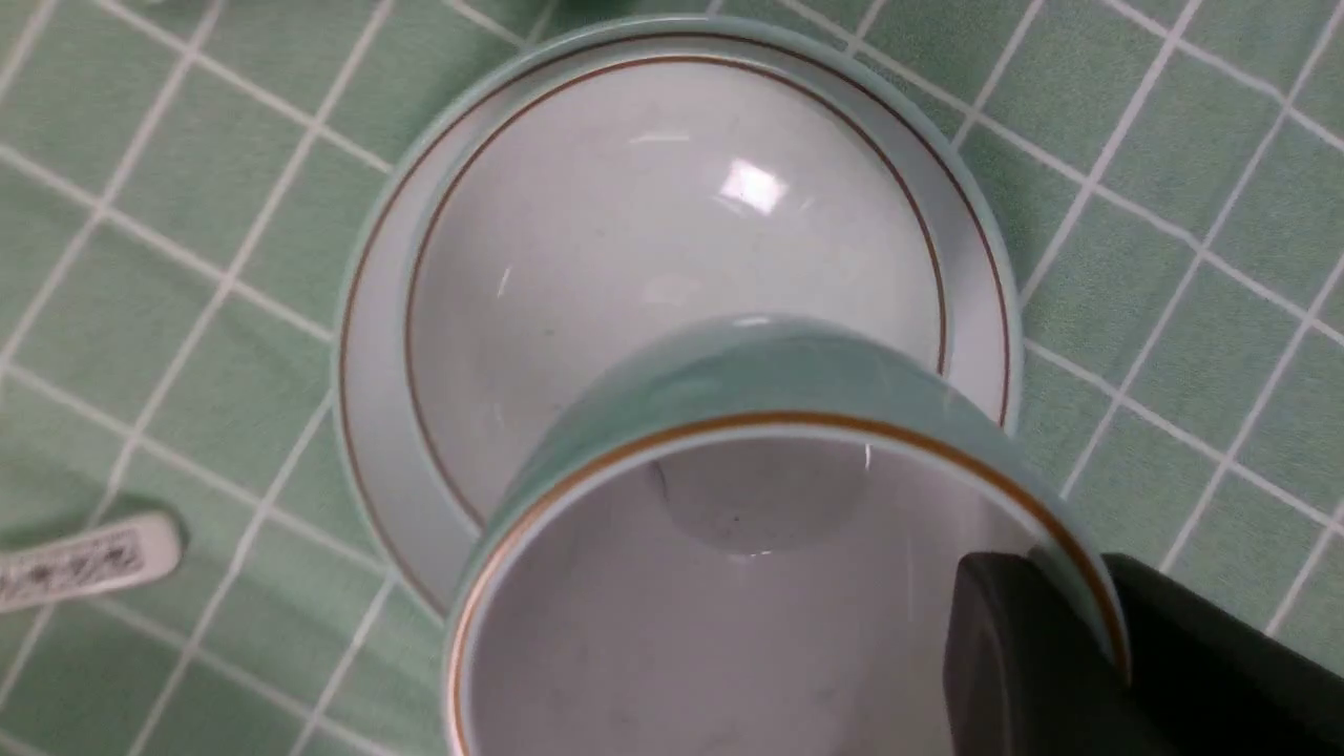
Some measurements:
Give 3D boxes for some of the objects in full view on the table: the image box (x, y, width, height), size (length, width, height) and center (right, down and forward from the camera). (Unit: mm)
white plate: [336, 19, 685, 595]; [180, 129, 20]; [-6, -26, 259] mm

